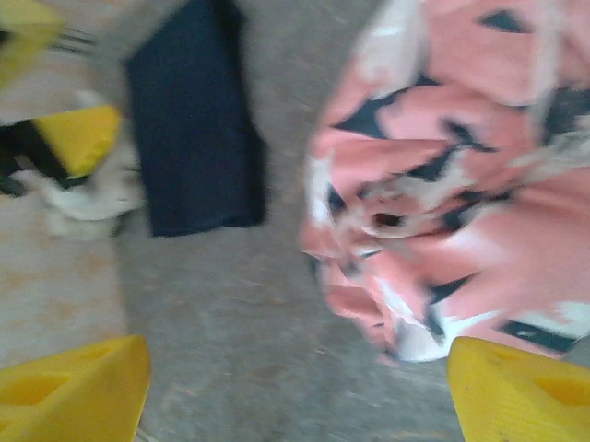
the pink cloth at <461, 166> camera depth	0.23 m.
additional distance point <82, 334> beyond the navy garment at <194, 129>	0.24 m.
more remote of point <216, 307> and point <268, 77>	Point <216, 307>.
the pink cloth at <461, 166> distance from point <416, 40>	0.09 m.
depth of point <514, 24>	0.19 m.
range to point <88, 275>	0.67 m.
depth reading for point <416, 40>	0.23 m.
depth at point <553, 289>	0.21 m.
